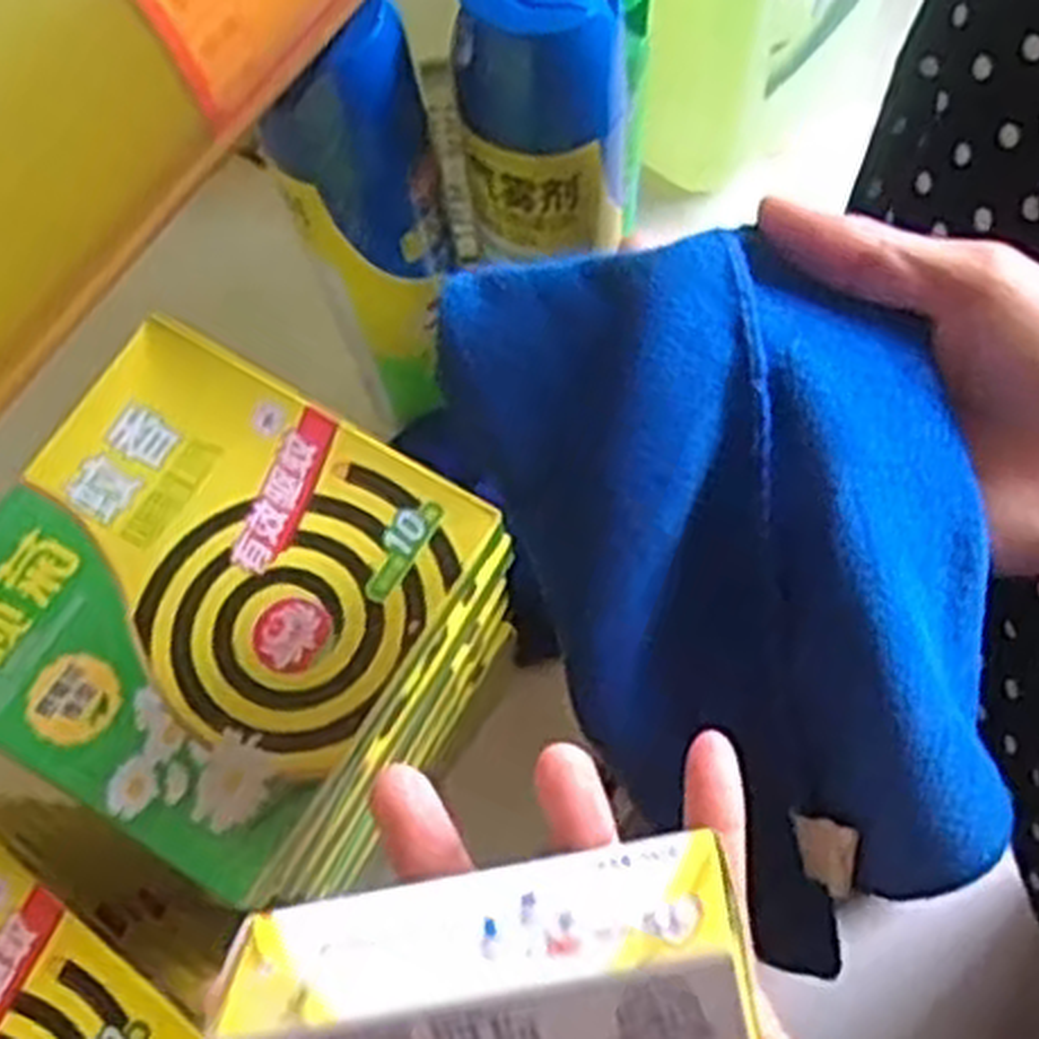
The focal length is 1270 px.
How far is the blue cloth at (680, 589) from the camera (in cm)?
31.5
